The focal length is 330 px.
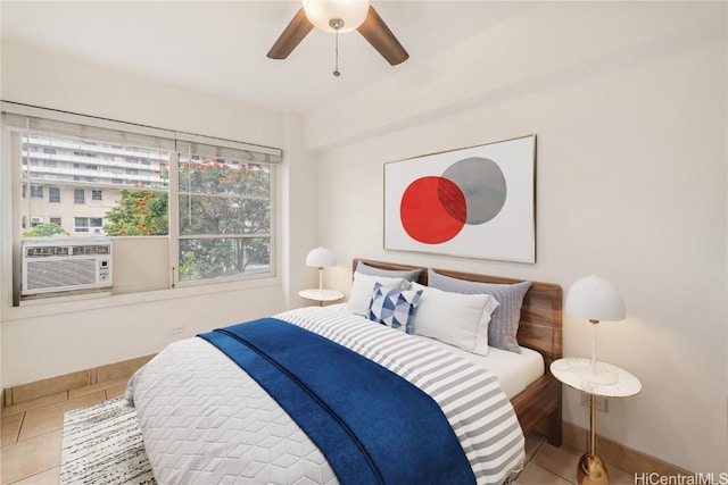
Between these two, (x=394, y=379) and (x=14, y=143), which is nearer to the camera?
(x=394, y=379)

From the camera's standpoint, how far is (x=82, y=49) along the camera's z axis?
2396 millimetres

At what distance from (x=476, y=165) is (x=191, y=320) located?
9.67 ft

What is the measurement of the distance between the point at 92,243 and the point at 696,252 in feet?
13.0

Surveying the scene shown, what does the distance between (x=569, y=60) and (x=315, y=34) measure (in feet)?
5.16

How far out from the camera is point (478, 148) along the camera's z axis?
7.97 ft

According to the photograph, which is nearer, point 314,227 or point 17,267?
point 17,267

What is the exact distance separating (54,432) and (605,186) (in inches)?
147

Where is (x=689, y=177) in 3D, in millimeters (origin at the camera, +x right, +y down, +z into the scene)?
(1628, -324, 1648)

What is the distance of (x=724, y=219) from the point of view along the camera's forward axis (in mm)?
1563

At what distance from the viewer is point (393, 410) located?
1312mm

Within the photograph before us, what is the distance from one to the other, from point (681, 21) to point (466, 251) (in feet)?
5.38

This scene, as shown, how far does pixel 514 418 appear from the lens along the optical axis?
61.4 inches

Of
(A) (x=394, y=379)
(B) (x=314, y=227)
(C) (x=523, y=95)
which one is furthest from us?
(B) (x=314, y=227)

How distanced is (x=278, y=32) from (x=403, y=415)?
2.38m

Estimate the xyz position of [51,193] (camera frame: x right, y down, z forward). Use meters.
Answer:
(-2.45, -0.38, 2.59)

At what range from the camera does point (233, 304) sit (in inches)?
137

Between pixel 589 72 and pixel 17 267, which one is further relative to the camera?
pixel 17 267

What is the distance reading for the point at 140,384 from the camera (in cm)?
177

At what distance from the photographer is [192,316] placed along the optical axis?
3.23 meters

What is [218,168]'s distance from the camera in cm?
344

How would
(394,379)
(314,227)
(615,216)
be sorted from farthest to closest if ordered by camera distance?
(314,227) > (615,216) > (394,379)

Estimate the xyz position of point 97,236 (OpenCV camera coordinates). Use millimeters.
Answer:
(-2222, -47, 2750)
